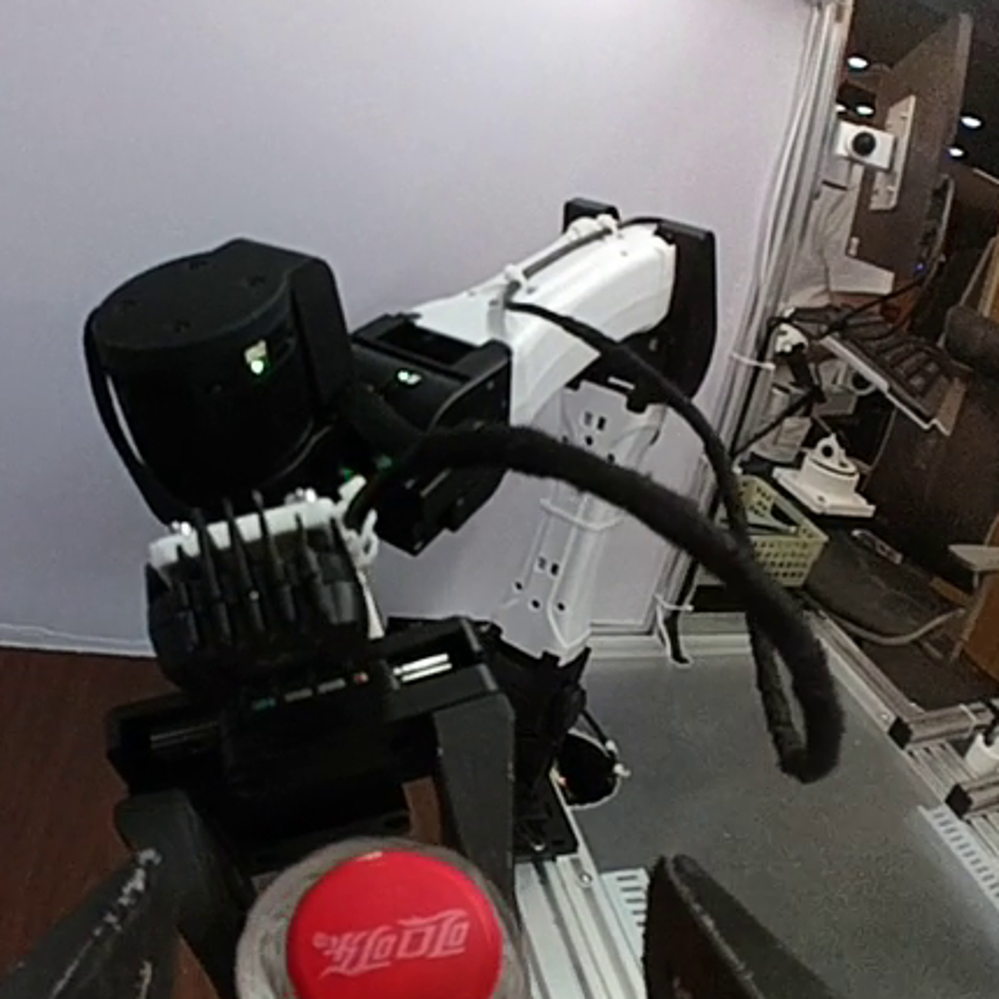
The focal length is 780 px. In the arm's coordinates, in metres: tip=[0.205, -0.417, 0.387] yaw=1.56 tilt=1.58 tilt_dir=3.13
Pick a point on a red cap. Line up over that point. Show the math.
Red cap: at (394, 934)
Going straight down, the gripper lands at: (408, 913)
Gap right in the picture: about -0.002 m
Gap up in the picture: about -0.002 m
Picture right, in the arm's axes = (cos(yaw), sin(yaw)) = (cos(1.56), sin(1.56)) = (0.011, 1.000)
Picture up, in the arm's axes = (-sin(yaw), cos(yaw)) = (-1.000, 0.011)
Move = gap right * picture right + gap up * picture up = -0.002 * (0.011, 1.000) + (-0.002) * (-1.000, 0.011) = (0.002, -0.002) m
Goal = tip + move = (0.205, -0.417) + (0.002, -0.002) = (0.207, -0.419) m
Distance to move = sqrt(0.002^2 + (-0.002)^2) = 0.003 m
Already lined up (within 0.02 m)? 0.003 < 0.02, so yes
